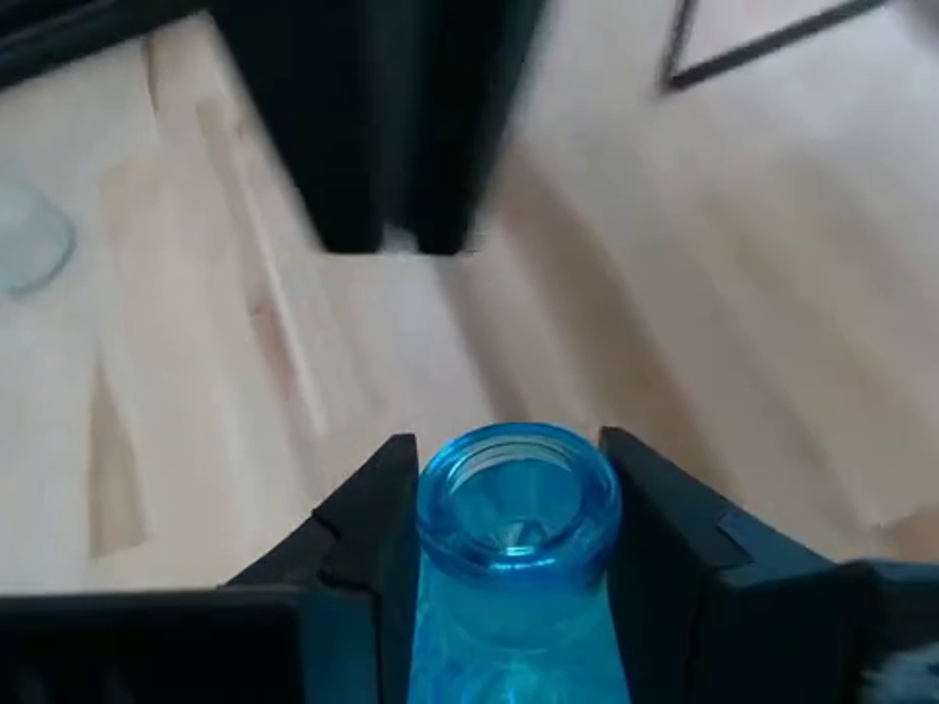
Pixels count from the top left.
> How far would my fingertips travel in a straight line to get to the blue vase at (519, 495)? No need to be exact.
The blue vase is 11 millimetres away.
